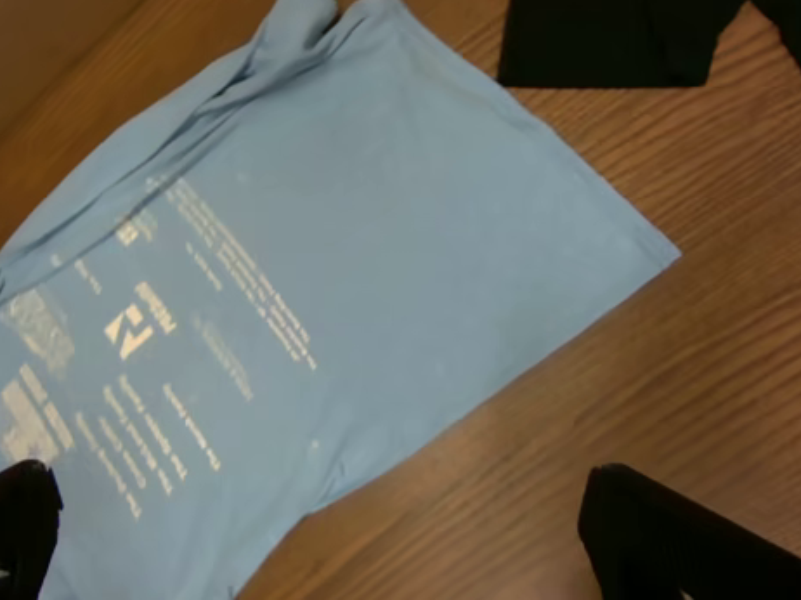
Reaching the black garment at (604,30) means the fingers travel 21 cm right, 7 cm up and 39 cm forward.
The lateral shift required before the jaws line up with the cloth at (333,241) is 1 cm right.
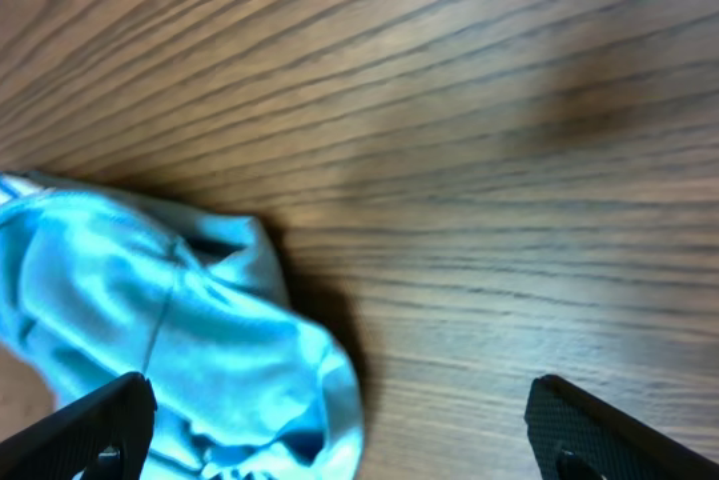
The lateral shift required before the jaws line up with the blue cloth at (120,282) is 9 cm left.
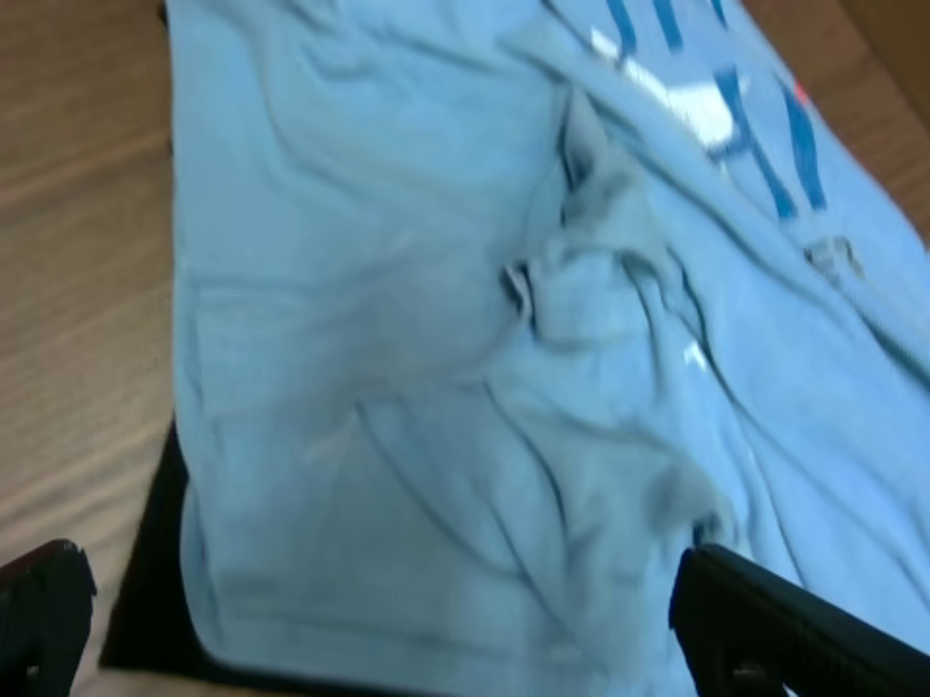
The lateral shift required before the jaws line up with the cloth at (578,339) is 6 cm right.
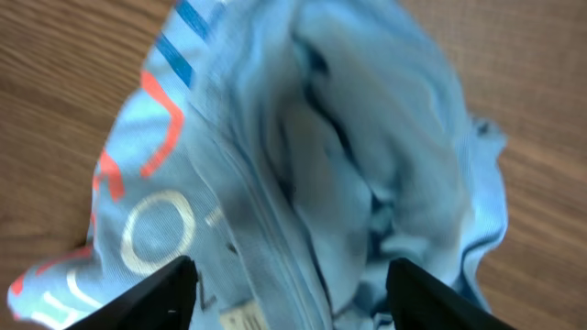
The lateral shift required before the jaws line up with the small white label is 2 cm left.
